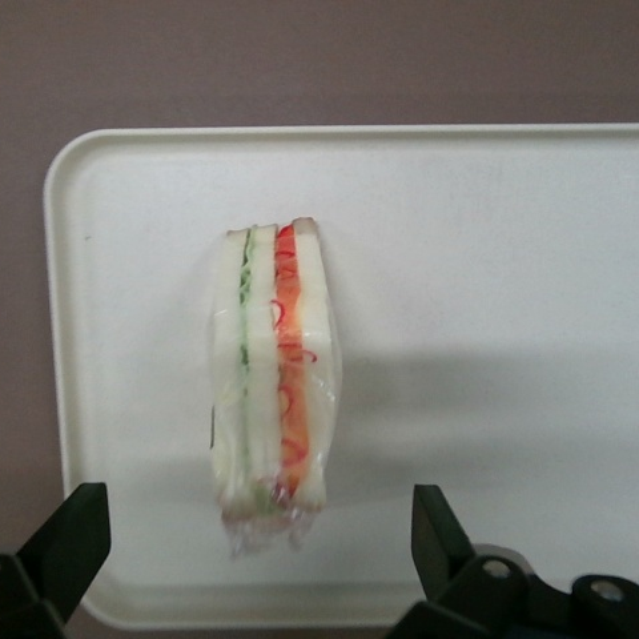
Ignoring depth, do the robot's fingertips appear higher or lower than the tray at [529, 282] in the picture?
Lower
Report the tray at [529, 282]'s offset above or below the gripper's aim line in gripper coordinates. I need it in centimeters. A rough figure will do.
Up by 6 centimeters
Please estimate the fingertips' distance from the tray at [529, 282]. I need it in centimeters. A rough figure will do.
Around 19 centimeters
